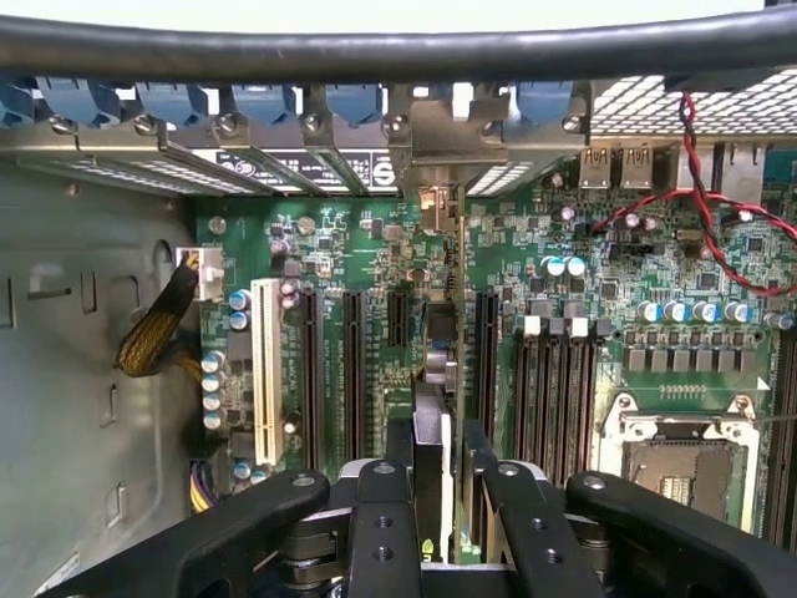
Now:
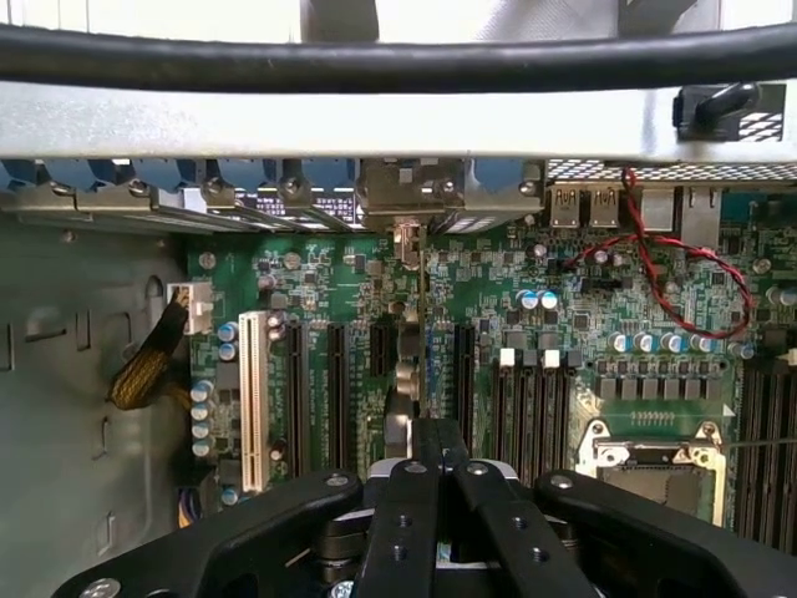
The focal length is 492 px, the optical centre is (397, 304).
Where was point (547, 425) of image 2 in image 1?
[572, 398]
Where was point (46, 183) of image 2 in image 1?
[45, 120]
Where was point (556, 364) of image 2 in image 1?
[583, 333]
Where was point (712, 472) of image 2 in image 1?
[745, 448]
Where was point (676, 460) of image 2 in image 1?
[707, 435]
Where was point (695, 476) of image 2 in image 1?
[727, 452]
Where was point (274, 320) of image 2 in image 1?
[288, 287]
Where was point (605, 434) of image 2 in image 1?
[633, 407]
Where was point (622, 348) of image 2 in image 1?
[652, 317]
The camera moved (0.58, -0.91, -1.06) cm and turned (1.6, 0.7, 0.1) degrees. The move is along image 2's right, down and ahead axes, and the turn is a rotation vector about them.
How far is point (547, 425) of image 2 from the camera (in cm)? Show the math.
Match in image 1: (572, 398)
Lens distortion: small
With the camera's turn undone = (572, 398) rotated by (-1.6, -0.7, -0.1) degrees = (566, 412)
Disparity in x = 566 − 547 = 19 px
Pixels from centre = 566 − 397 = 169 px
Depth = (focal length × move right − pixels from centre × move ahead) / disparity = (492 × 0.58 − 169 × (-1.06)) / 19 = (285.36 − (-179.14)) / 19 = 464.5 / 19 = 24.4 cm
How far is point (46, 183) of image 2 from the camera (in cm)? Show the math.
Match in image 1: (45, 120)
Lens distortion: small
With the camera's turn undone = (45, 120) rotated by (-1.6, -0.7, -0.1) degrees = (39, 135)
Disparity in y = 135 − 183 = -48 px
Pixels from centre = 135 − 304 = -169 px
Depth = (focal length × move down − pixels from centre × move ahead) / disparity = (492 × (-0.91) − (-169) × (-1.06)) / (-48) = (-447.72 − 179.14) / (-48) = -626.86 / (-48) = 13.1 cm
